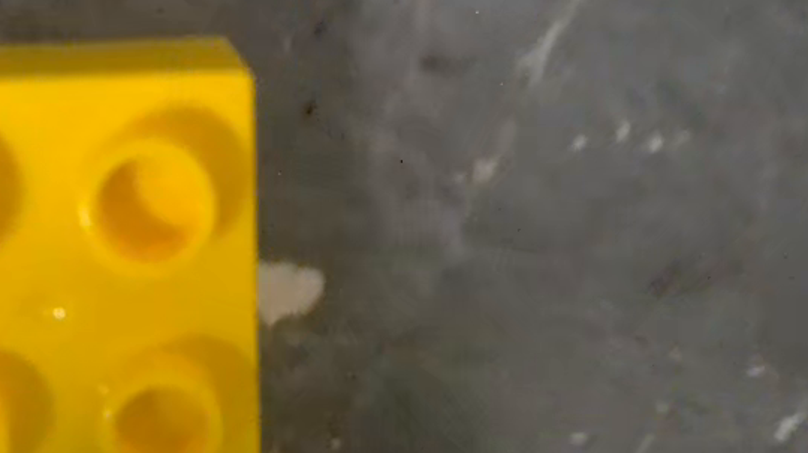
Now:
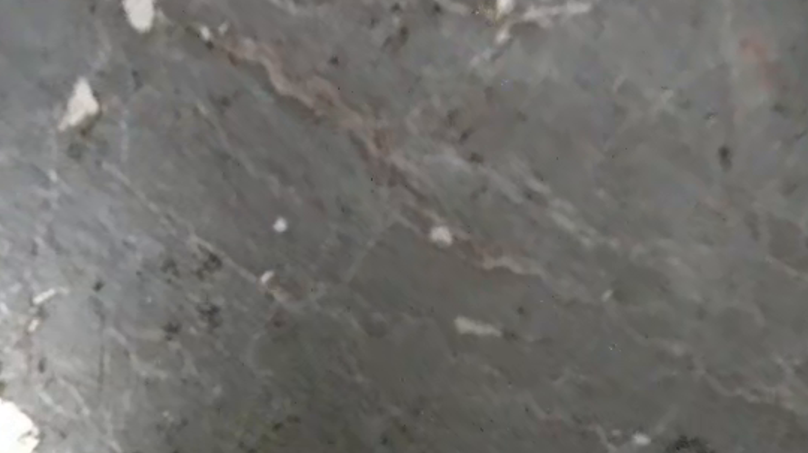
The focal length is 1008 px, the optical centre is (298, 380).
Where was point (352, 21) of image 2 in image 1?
out of view
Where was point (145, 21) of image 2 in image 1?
out of view
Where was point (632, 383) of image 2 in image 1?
out of view
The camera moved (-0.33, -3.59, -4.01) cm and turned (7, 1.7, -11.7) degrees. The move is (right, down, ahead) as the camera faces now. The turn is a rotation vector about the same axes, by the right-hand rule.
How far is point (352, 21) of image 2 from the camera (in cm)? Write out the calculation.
Same point in image 1: out of view, so can't triangulate
Estimated depth: about 11.2 cm
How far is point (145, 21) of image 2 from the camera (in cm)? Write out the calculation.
Same point in image 1: out of view, so can't triangulate
Estimated depth: about 11.1 cm
